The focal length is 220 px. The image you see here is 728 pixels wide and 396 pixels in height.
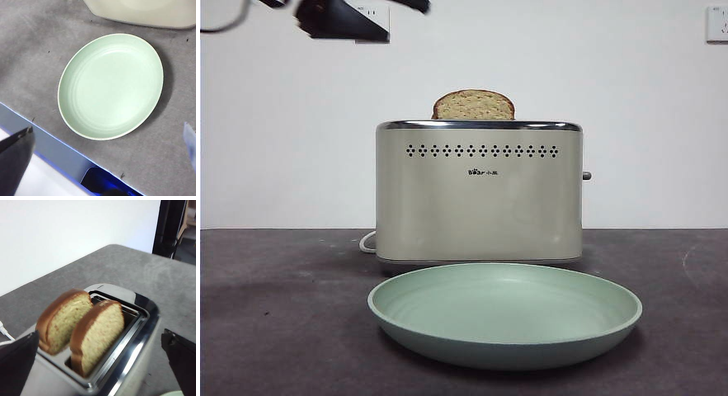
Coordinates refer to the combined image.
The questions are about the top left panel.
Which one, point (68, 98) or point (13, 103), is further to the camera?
point (13, 103)

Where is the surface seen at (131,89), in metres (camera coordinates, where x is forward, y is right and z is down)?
(0.371, 0.057, -0.015)

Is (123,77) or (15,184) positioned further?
(123,77)

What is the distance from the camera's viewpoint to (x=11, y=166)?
0.106 metres

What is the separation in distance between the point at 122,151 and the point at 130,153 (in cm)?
1.3

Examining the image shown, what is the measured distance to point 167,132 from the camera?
327mm

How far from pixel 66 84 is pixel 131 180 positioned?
207 millimetres

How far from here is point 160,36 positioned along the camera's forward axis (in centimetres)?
38.5

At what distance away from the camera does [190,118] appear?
31.8 cm

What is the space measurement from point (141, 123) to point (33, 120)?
235 millimetres

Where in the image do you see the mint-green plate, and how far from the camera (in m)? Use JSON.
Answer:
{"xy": [112, 85], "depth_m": 0.391}

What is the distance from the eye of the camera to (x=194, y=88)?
0.329 m

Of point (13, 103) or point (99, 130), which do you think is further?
point (13, 103)

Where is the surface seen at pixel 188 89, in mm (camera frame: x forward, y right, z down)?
(333, 141, -14)

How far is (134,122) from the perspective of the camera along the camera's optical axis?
34.2cm

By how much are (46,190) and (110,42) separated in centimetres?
28.8

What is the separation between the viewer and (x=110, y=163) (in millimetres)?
352

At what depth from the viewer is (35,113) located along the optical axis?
1.502ft
